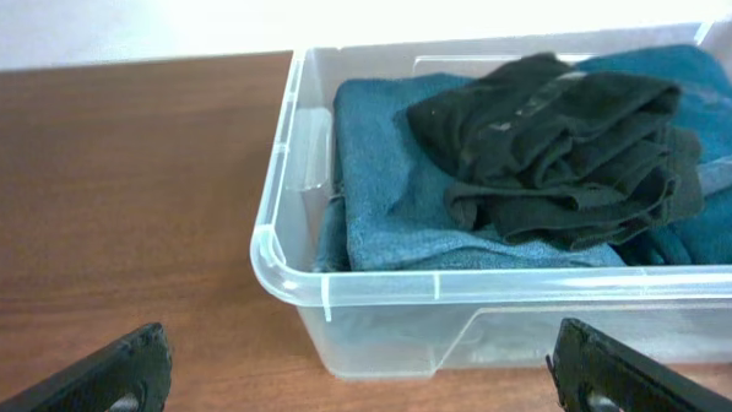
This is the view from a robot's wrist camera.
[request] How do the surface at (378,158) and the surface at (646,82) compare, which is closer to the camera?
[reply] surface at (646,82)
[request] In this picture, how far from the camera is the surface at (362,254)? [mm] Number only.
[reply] 195
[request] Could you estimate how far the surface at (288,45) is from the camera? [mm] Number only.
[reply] 591
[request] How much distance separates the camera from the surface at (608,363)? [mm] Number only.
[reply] 75
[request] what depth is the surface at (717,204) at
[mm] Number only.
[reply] 208
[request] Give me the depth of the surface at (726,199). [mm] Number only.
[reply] 208
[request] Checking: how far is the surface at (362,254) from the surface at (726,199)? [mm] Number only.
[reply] 195
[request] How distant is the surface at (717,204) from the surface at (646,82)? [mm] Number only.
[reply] 77
